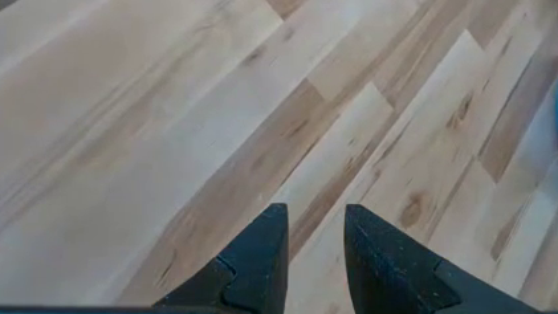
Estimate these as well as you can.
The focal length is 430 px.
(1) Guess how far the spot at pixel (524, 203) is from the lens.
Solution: approx. 0.451 m
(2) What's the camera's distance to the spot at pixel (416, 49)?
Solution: approx. 0.411 m
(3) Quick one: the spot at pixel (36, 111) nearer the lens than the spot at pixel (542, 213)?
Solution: yes
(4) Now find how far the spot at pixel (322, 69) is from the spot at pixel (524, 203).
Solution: approx. 0.272 m
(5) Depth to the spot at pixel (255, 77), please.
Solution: approx. 0.329 m
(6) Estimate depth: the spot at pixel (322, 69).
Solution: approx. 0.358 m
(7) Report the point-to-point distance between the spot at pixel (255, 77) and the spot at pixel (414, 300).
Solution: approx. 0.280 m
